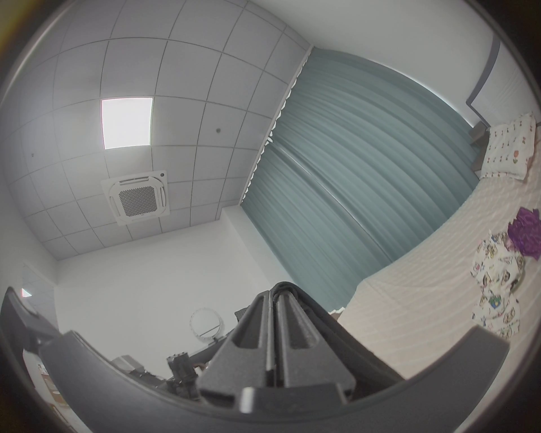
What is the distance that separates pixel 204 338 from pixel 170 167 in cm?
255.2

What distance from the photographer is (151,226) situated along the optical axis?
2225mm

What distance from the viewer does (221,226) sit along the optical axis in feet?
10.56

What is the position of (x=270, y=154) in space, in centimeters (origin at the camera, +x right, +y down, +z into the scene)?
(1.8, -108.3, 242.2)

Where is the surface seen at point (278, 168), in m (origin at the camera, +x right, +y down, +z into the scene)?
(0.140, -0.816, 2.372)

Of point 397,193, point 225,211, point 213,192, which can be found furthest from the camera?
point 225,211

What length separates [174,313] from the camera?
5.765 feet

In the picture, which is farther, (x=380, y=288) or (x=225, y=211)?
(x=225, y=211)

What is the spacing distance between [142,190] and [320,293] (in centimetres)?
323.0

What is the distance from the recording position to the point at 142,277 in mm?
1848

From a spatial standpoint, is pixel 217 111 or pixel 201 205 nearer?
pixel 217 111

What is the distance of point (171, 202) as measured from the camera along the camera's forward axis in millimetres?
2180

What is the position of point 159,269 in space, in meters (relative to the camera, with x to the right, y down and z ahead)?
(-1.917, 0.912, 2.069)

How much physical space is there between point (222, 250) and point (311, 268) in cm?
174.8

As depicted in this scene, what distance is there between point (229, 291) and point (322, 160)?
2.55 metres

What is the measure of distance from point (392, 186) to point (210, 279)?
2.98 meters

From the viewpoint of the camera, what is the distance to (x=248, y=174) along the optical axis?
285.7 centimetres

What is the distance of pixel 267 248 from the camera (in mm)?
2909

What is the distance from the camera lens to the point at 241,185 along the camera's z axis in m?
2.99

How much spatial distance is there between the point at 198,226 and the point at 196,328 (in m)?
1.97

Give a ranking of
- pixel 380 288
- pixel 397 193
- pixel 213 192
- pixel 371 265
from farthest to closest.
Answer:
pixel 213 192, pixel 371 265, pixel 397 193, pixel 380 288

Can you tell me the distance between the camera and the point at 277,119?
7.044 feet

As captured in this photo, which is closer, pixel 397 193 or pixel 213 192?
pixel 397 193
